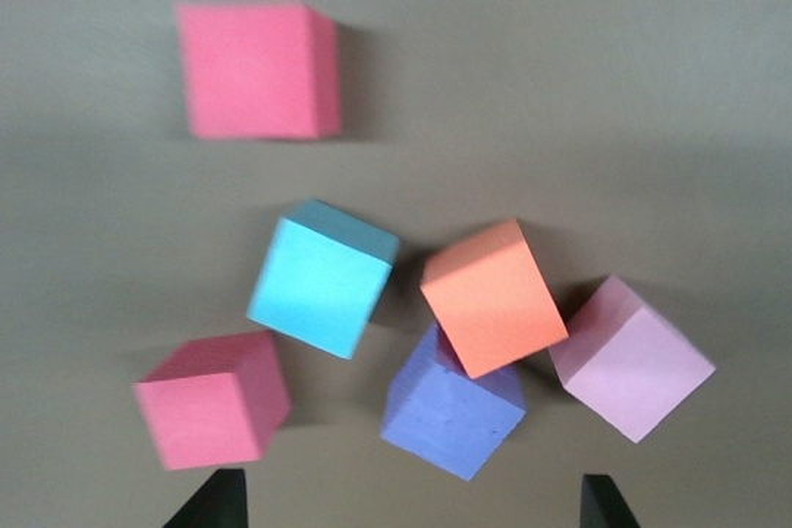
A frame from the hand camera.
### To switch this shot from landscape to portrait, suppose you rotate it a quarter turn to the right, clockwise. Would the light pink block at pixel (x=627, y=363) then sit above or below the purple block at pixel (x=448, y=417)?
below

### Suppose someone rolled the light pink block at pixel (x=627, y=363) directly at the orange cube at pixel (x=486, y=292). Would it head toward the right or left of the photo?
left

